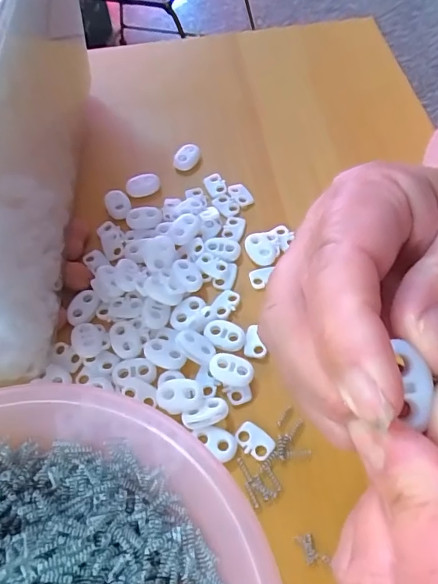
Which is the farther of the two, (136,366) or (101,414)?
(136,366)

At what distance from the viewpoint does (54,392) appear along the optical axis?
0.199 metres

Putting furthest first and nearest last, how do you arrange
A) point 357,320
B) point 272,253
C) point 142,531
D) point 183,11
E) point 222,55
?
point 183,11 → point 222,55 → point 272,253 → point 142,531 → point 357,320

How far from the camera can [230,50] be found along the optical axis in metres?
0.409

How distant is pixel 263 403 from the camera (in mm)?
228

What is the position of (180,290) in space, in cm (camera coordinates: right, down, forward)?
(-2.1, -0.1, 24.9)

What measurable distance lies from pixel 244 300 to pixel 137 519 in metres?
0.121

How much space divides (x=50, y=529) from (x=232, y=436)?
0.085m

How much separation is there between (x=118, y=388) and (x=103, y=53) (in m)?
0.313

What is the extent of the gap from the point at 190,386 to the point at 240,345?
3.6 cm

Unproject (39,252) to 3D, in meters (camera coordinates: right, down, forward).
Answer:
(-0.106, -0.023, 0.274)

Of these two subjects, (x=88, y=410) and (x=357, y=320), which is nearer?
(x=357, y=320)

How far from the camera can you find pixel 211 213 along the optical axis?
0.282m

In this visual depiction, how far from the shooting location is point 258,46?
412 mm

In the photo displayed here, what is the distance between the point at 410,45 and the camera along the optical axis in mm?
1283

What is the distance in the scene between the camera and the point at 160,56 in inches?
16.24

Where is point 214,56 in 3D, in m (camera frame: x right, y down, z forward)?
(-0.004, -0.210, 0.412)

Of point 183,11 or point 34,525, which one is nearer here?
point 34,525

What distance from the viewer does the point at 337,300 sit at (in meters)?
0.107

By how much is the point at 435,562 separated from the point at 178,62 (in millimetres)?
425

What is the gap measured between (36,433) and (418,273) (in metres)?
0.169

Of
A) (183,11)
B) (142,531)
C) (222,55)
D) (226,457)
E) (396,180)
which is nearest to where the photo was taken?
(396,180)

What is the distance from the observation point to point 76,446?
205 millimetres
